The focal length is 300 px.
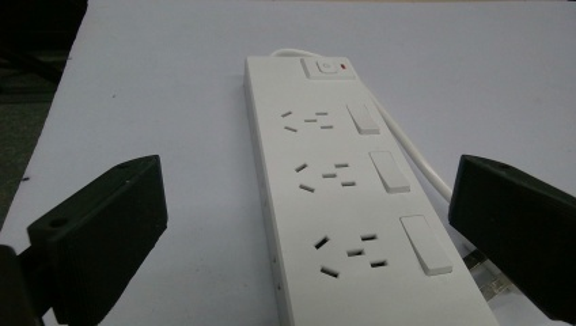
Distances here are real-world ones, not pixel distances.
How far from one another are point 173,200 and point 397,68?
0.24 metres

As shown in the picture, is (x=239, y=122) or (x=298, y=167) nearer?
(x=298, y=167)

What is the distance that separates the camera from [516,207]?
0.07m

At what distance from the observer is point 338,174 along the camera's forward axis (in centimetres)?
16.2

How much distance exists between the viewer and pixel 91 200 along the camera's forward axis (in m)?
0.07

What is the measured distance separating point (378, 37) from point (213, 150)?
239 millimetres

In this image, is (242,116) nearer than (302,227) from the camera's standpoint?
No

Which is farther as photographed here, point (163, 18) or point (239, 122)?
point (163, 18)

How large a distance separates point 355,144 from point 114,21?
27.0cm

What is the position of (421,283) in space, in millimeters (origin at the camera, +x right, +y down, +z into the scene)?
(58, 52, 127)

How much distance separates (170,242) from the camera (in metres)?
0.15

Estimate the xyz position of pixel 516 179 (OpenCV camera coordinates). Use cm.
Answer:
(5.9, 0.4, 7.5)

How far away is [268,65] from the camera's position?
22.3cm

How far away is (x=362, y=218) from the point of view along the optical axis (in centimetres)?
14.6

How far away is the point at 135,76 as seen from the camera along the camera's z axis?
23.7 centimetres

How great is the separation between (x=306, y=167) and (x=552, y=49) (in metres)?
0.39

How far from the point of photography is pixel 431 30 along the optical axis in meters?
0.35

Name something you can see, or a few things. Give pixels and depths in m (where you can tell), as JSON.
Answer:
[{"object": "power strip", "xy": [340, 184], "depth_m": 0.158}, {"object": "cord", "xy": [487, 276]}]
